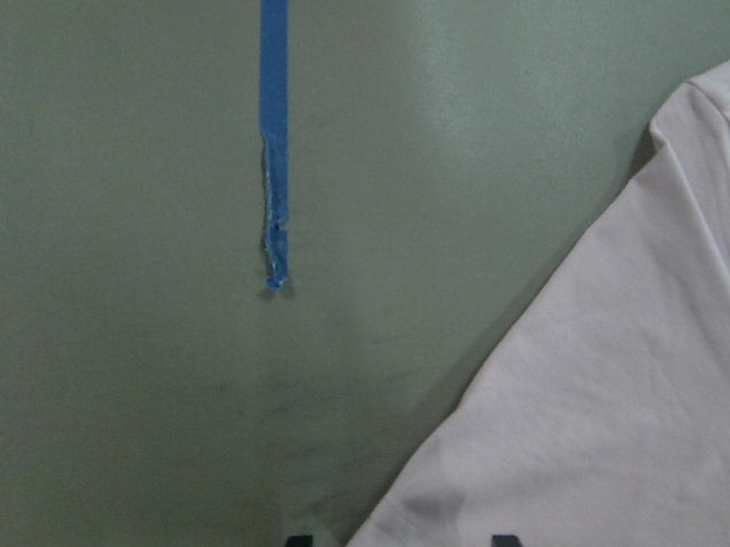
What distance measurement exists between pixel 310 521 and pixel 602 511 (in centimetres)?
9.8

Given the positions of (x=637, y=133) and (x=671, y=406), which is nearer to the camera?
(x=671, y=406)

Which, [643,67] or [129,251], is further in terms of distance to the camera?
[643,67]

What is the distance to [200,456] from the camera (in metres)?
0.17

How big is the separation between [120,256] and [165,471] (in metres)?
0.07

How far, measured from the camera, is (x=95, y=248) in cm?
17.3

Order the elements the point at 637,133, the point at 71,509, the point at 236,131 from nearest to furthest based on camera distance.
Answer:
1. the point at 71,509
2. the point at 236,131
3. the point at 637,133

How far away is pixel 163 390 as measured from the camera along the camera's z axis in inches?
6.60

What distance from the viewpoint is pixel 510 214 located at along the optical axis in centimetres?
19.5

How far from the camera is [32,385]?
16.3 centimetres

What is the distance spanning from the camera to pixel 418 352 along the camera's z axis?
0.18m

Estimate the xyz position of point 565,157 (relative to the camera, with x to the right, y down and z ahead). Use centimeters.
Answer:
(7.6, -4.5, 20.2)

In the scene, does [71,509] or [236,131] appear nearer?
[71,509]

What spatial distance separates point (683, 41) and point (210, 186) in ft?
0.66

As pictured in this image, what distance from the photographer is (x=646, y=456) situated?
0.601ft

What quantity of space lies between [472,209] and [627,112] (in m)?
0.08

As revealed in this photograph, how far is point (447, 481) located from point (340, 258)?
0.269 ft

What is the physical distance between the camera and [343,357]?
17.7 cm

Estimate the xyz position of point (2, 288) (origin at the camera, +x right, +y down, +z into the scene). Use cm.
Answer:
(-11.5, 0.4, 16.7)

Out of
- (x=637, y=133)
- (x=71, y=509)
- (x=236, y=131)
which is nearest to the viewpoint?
(x=71, y=509)

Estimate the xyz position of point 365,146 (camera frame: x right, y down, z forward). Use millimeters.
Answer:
(0, -47, 193)

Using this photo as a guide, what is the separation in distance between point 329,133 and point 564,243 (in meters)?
0.10

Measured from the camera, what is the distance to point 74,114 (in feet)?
0.59
